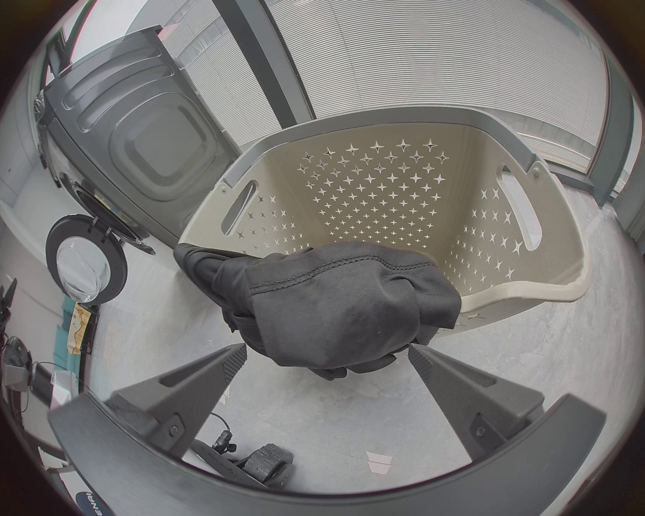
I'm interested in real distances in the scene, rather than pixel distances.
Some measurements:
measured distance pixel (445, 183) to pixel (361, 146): 15.1 cm.
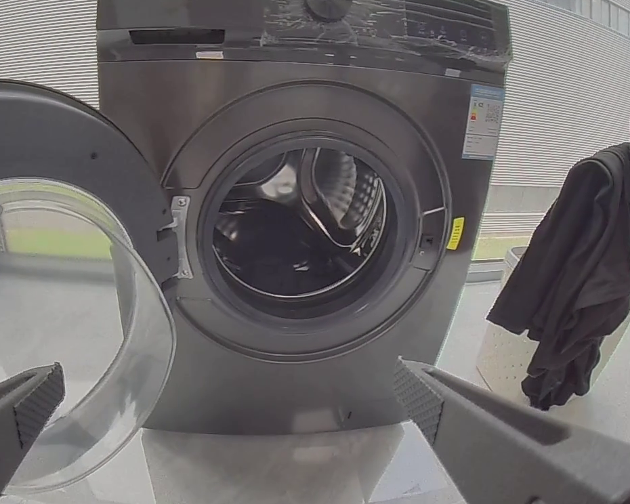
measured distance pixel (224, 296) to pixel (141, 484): 41.6 cm.
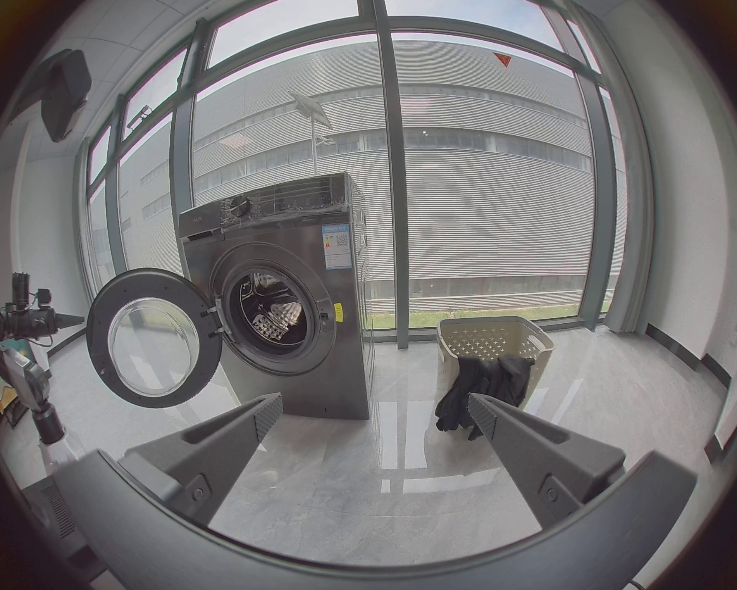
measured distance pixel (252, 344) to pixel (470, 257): 116.7 cm.
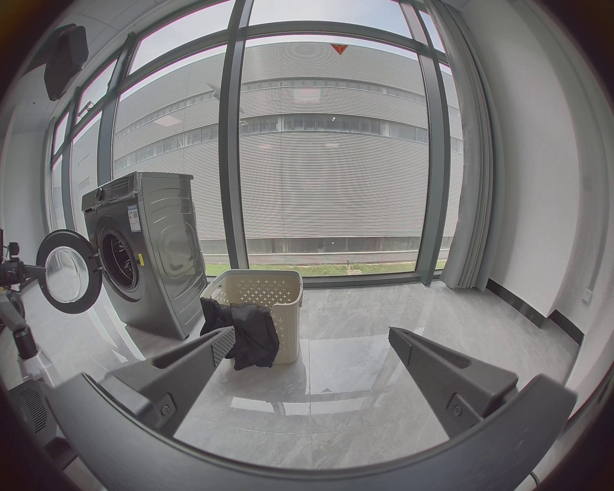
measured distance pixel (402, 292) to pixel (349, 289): 40.9 cm.
